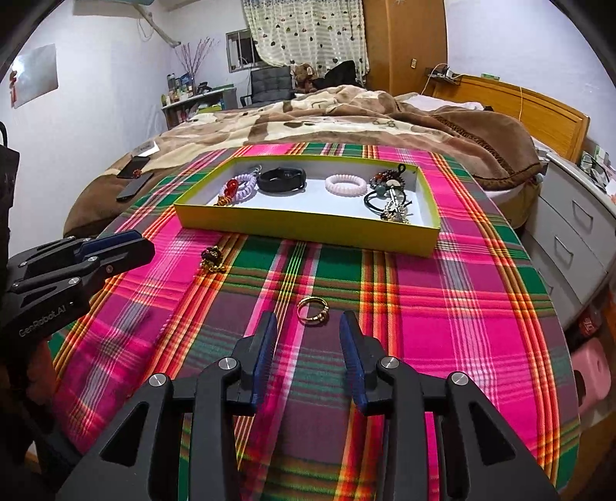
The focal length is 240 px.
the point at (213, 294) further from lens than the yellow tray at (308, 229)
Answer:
nope
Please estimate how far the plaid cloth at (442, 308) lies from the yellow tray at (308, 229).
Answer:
about 5.3 inches
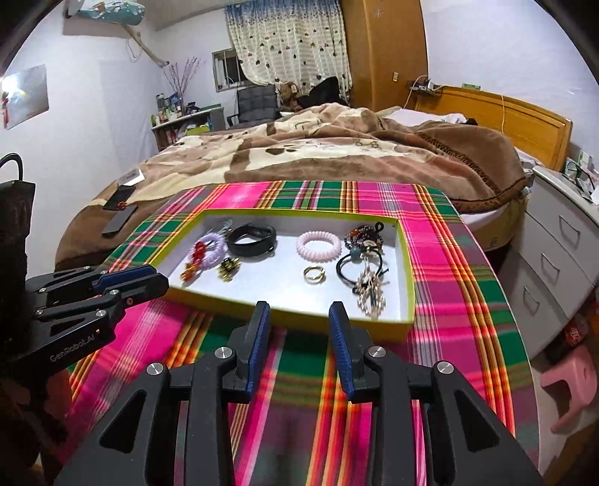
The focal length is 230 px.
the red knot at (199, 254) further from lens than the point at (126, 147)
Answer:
nope
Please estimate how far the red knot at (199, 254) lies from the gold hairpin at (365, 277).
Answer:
about 7.8 inches
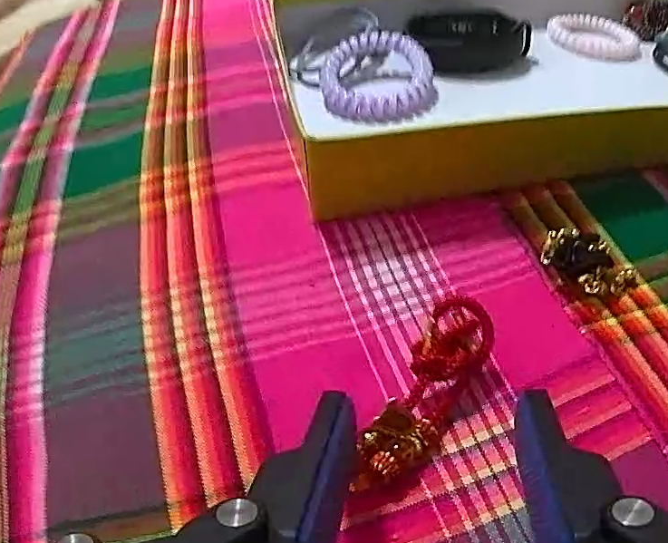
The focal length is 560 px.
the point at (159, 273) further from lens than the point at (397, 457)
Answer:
yep
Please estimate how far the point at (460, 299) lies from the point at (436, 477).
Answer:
about 1.9 inches
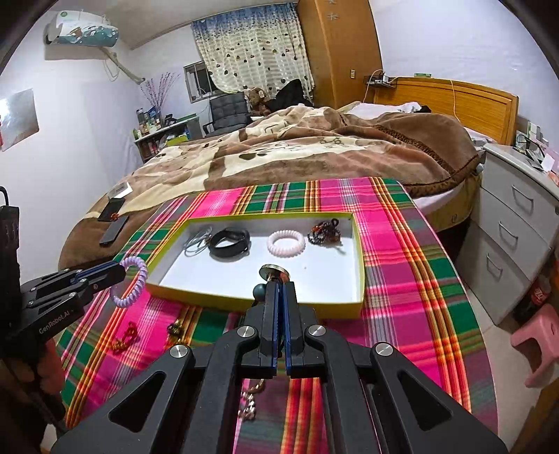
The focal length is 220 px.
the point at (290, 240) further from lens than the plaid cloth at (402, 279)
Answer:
yep
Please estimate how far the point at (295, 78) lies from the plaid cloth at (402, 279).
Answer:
about 108.0 inches
